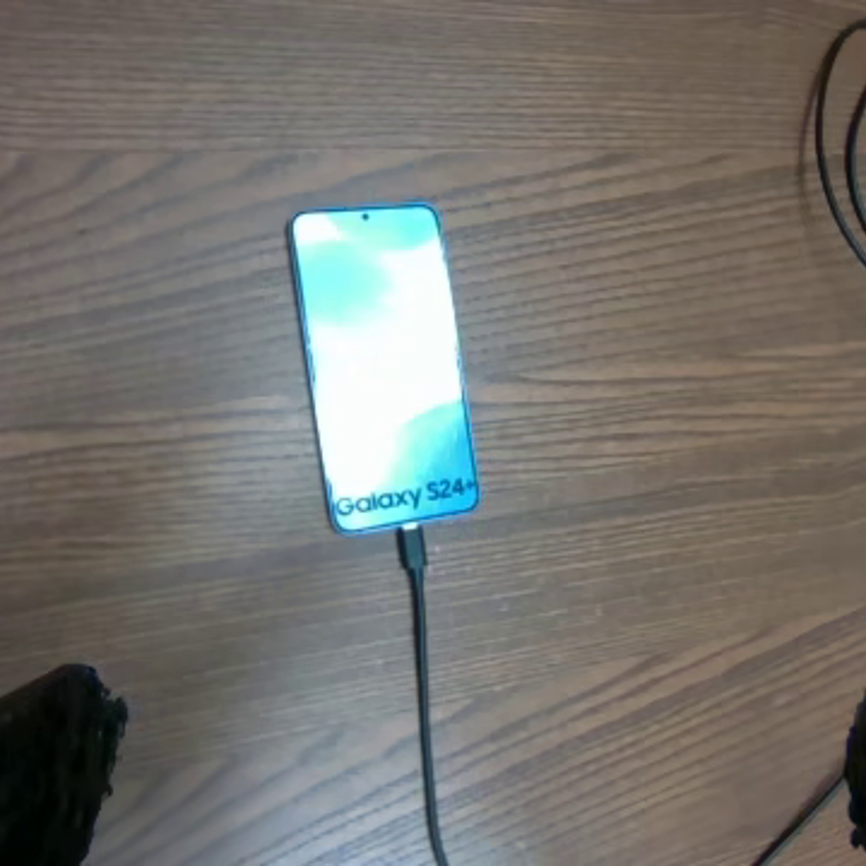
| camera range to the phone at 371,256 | 38cm. |
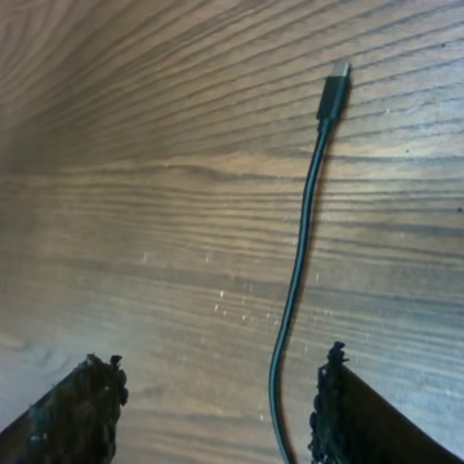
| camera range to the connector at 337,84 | 19cm. |
